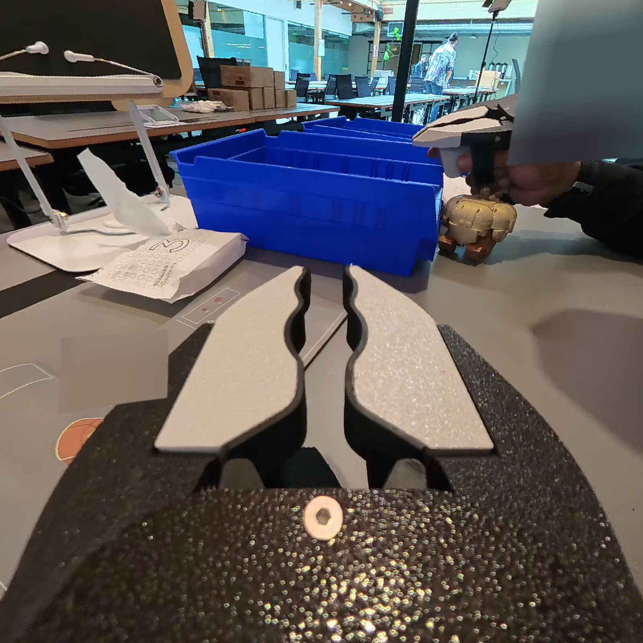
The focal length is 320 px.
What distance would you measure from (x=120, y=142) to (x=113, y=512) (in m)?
2.05

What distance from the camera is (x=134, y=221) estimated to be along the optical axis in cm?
36.0

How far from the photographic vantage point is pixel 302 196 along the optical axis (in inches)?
12.54

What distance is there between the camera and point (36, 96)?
0.33m

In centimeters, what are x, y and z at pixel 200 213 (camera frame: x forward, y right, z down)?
(38.2, -14.4, -13.3)

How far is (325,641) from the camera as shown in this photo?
1.63 inches

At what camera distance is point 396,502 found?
53 millimetres

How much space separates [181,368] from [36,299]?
31.3cm

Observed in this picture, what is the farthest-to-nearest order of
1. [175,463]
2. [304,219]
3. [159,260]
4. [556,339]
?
1. [304,219]
2. [159,260]
3. [556,339]
4. [175,463]

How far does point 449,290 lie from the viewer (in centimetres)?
32.9

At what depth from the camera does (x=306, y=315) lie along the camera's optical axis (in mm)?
286

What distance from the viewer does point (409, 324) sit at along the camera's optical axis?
0.309ft

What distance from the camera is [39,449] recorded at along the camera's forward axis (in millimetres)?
149

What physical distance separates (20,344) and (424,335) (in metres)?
0.30

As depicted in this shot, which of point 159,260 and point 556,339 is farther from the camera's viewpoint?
point 159,260

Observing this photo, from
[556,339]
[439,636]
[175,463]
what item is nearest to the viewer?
[439,636]

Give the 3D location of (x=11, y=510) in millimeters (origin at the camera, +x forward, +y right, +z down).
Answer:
(135, -120, 72)

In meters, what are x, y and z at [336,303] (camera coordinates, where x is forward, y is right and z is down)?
(0.302, 0.014, -0.020)

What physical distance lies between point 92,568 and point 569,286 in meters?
0.43

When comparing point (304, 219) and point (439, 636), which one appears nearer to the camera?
point (439, 636)

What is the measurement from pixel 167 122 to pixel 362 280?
2.02 meters

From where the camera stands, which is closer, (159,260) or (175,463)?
(175,463)

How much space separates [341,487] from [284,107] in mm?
3141
